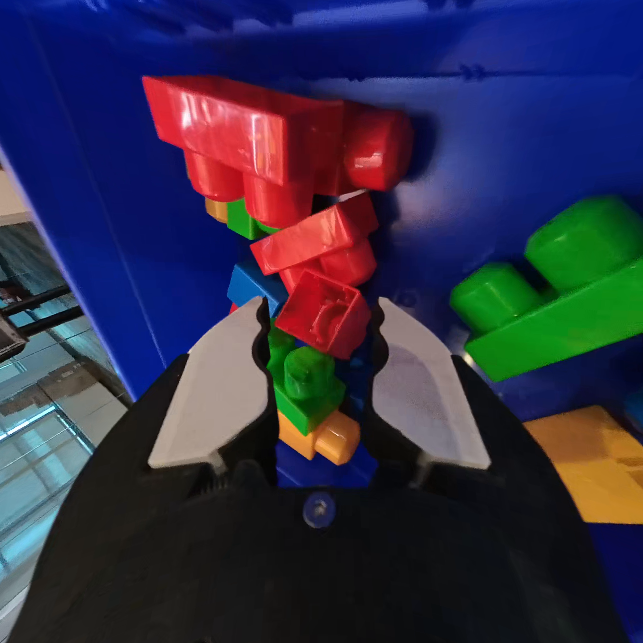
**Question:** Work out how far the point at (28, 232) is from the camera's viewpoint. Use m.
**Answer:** I'd say 3.277 m.

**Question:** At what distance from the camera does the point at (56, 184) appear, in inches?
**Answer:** The point at (56, 184) sits about 4.5 in away.

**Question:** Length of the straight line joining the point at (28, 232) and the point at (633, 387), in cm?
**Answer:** It's about 498.4 cm.

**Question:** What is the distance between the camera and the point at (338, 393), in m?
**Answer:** It's roughly 0.152 m from the lens.

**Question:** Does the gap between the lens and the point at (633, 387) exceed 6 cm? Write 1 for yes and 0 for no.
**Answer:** 1

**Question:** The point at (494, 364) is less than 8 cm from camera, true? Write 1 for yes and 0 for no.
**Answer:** 0

